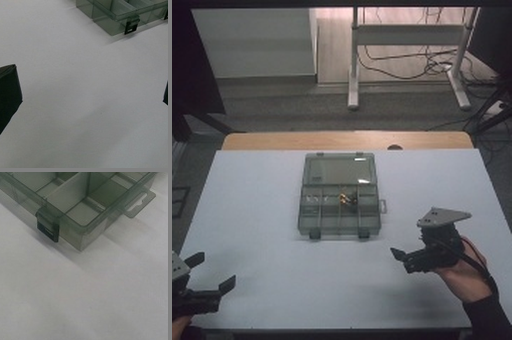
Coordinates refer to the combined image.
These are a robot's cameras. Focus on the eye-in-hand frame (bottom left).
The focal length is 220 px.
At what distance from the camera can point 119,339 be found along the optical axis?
0.588 feet

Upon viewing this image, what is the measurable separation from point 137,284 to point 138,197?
8.3 centimetres

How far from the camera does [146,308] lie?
0.195 metres

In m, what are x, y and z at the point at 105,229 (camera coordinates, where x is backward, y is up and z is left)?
(-0.227, 0.027, -0.021)

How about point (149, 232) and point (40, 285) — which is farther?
point (149, 232)

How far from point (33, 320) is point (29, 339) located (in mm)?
16

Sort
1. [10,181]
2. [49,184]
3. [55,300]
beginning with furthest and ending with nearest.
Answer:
[49,184] > [10,181] > [55,300]

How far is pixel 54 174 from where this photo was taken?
260 millimetres

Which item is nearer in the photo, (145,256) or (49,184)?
(145,256)

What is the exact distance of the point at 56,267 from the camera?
20.8cm

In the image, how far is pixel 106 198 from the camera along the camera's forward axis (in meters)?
0.235

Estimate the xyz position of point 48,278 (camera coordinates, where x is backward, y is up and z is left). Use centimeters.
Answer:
(-20.2, -2.1, 3.3)

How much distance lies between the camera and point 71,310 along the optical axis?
0.188m

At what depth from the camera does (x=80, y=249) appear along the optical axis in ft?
0.692

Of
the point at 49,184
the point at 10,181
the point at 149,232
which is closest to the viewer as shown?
the point at 10,181

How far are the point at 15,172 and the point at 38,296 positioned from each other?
12.3 centimetres

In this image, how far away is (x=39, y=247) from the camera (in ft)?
0.714

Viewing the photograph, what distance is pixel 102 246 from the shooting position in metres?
0.224

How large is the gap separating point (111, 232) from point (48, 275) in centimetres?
8.0

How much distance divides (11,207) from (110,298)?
0.481ft

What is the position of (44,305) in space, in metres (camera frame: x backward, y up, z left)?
(-0.188, -0.043, 0.035)

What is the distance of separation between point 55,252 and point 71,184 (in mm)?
68

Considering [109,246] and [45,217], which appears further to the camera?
[109,246]
